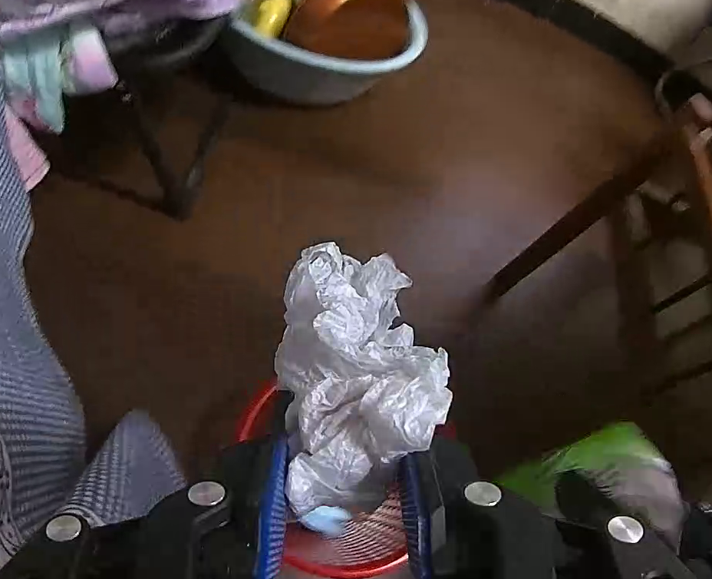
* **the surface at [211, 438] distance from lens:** 54.0 cm
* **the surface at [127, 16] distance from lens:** 33.5 cm
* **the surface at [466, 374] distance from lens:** 66.8 cm
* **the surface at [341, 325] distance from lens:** 11.4 cm
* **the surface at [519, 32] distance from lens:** 114.4 cm
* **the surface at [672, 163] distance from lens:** 41.4 cm
